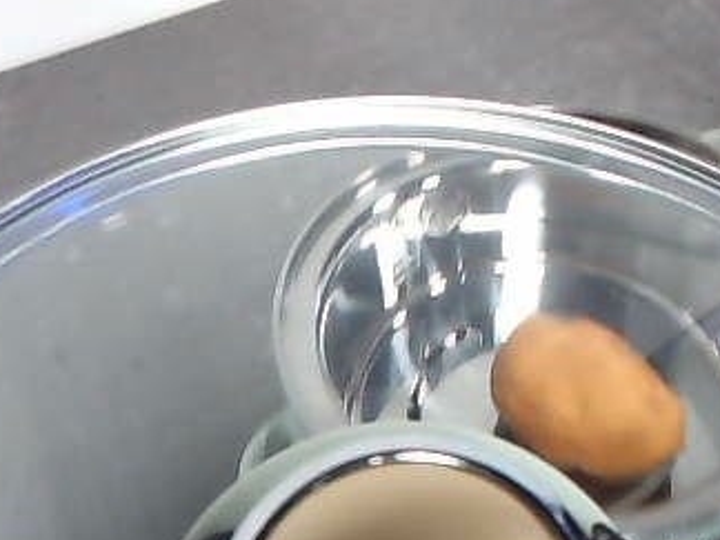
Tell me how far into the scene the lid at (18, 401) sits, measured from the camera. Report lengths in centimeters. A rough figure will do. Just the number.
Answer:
58
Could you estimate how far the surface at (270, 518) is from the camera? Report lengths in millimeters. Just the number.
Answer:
109
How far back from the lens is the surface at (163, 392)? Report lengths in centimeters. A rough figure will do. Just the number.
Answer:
57
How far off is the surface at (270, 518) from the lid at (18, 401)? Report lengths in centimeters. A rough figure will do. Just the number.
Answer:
51
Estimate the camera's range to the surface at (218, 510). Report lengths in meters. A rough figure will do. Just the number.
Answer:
0.12
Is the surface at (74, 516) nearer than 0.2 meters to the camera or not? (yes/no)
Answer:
No.
